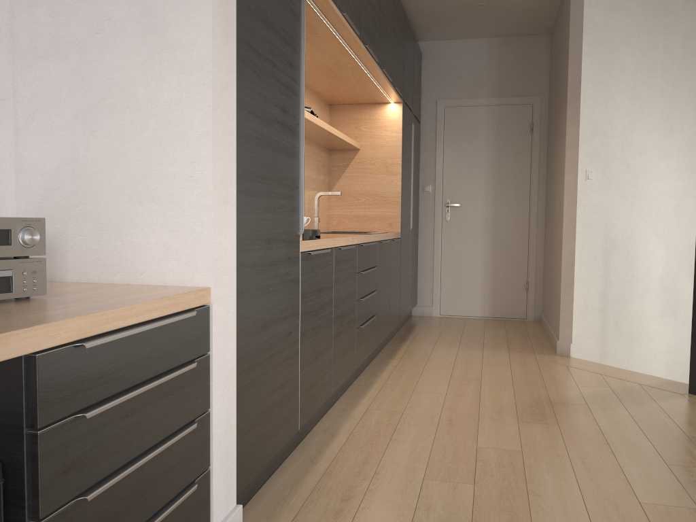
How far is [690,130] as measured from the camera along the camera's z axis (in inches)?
190

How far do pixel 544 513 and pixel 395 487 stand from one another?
49cm

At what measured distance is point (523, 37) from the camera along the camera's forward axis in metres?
5.68

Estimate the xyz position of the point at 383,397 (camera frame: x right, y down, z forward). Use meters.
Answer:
(0.19, 0.72, 3.20)

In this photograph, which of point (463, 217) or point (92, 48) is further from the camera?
point (463, 217)

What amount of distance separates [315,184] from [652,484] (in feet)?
10.1

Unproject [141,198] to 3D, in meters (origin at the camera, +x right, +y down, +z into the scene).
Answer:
(-0.55, -0.17, 1.60)

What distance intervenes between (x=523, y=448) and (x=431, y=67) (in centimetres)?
432

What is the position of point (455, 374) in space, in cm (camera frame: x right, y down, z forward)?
(66, 70, 371)

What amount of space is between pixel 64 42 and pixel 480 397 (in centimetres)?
253

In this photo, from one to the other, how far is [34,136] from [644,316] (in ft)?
14.4

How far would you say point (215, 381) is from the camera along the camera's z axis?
1.60 m

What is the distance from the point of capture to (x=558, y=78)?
4.84 meters

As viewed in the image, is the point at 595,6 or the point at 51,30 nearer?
the point at 51,30

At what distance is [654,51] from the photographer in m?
4.52

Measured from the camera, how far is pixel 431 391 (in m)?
3.31

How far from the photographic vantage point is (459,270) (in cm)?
594

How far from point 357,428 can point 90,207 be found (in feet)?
5.19

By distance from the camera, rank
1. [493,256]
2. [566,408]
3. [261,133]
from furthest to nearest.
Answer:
[493,256], [566,408], [261,133]

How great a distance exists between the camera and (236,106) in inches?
66.8

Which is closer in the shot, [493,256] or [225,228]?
[225,228]

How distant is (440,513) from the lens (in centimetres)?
192

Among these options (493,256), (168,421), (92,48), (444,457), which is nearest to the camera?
(168,421)
